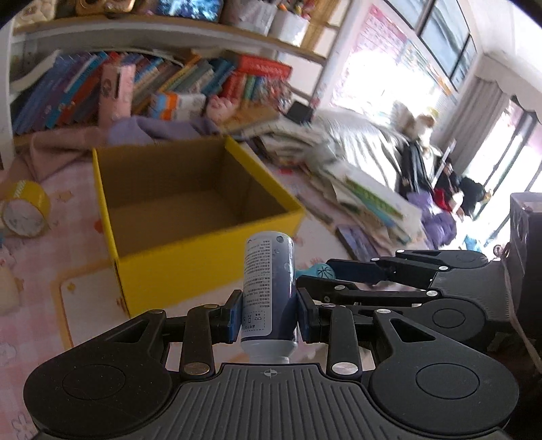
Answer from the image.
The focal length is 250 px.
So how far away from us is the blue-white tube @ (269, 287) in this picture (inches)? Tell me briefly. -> 5.3 in, roughly.
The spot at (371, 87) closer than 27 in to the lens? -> No
